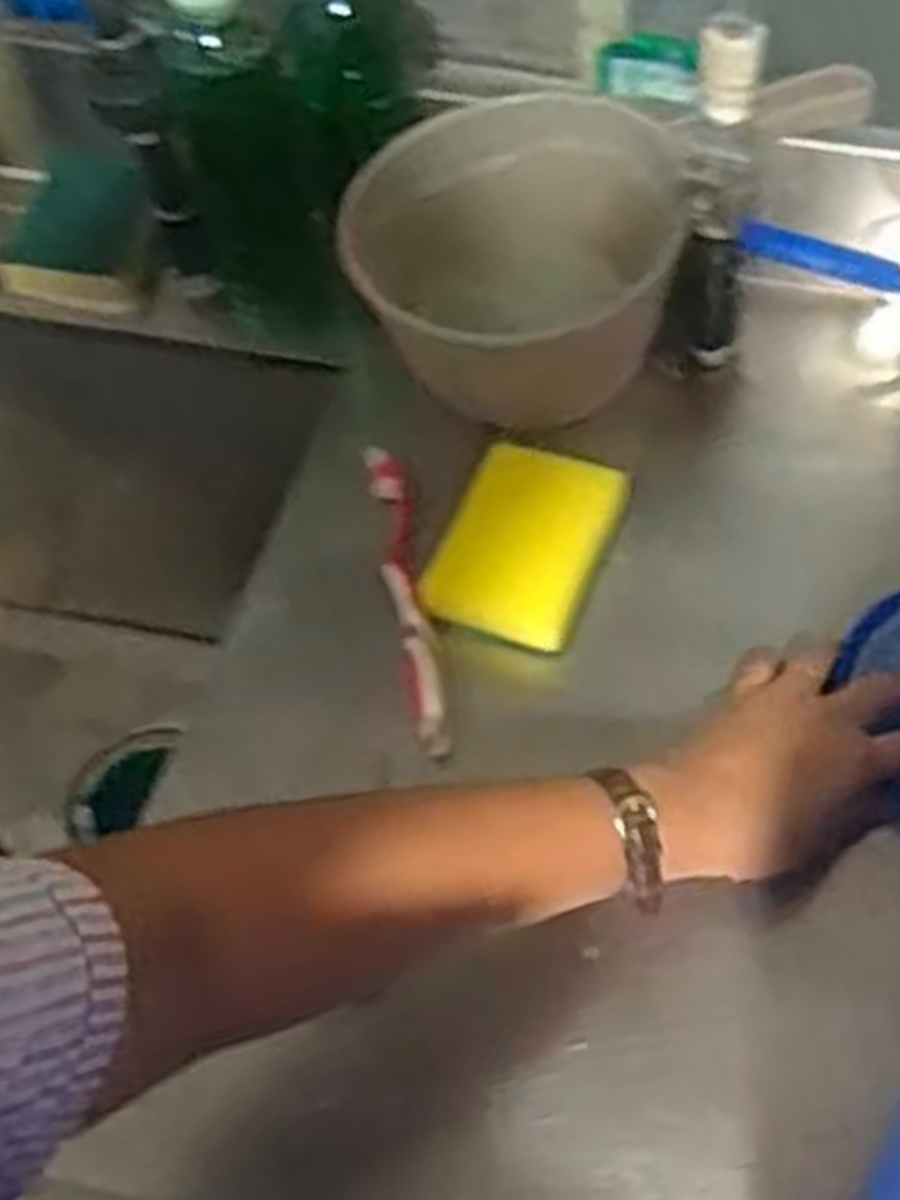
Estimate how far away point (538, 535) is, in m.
0.680
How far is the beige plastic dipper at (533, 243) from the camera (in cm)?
74.8
